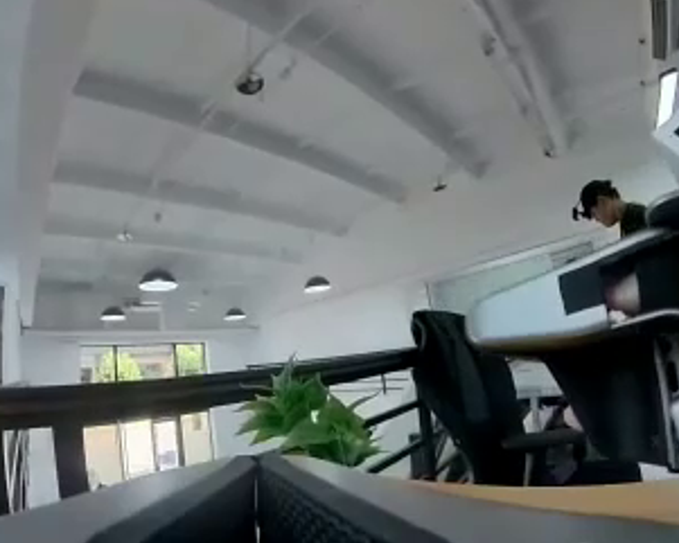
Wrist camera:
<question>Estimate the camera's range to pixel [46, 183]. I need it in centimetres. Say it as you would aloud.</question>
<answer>one hundred forty-nine centimetres</answer>
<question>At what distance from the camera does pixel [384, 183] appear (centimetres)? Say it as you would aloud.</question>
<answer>five hundred seventy-four centimetres</answer>
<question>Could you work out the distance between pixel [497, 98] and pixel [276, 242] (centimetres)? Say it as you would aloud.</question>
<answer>four hundred forty-seven centimetres</answer>
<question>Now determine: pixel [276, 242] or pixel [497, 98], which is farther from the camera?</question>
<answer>pixel [276, 242]</answer>
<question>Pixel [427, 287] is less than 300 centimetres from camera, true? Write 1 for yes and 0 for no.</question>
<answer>0</answer>
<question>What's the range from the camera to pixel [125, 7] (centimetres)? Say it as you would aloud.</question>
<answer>one hundred ninety-three centimetres</answer>
